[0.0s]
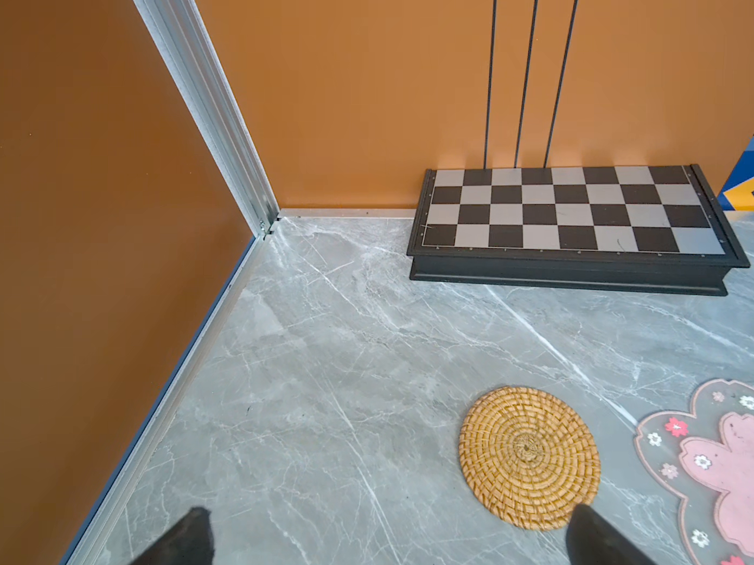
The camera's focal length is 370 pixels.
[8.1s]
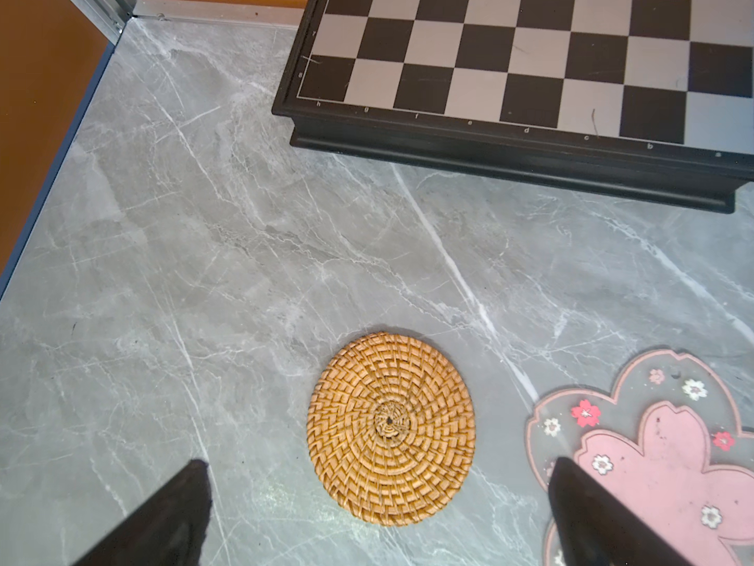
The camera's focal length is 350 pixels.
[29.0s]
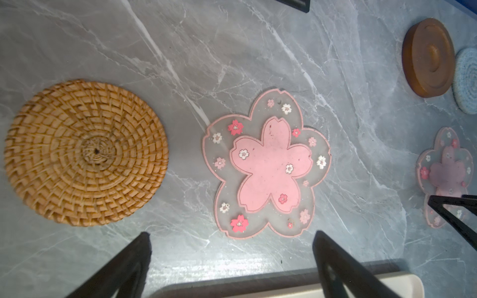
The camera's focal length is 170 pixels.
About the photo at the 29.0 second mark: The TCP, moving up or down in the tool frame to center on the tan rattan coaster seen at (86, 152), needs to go 24 millimetres up.
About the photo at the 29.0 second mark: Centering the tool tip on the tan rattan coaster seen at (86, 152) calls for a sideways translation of 114 millimetres left.
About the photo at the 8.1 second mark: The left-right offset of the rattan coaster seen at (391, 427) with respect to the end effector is 9 millimetres right.
